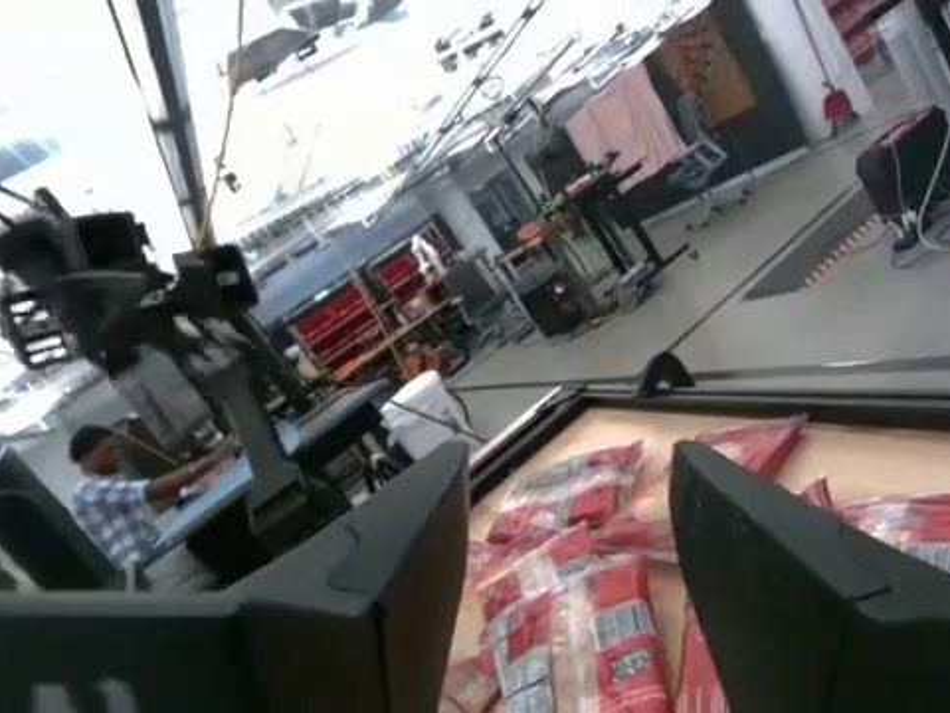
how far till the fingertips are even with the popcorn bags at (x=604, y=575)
10.0 inches
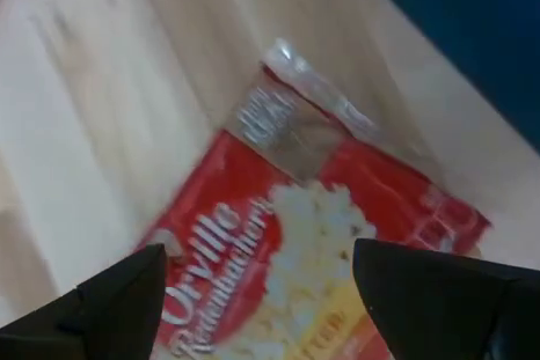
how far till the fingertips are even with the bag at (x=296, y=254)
0.7 inches
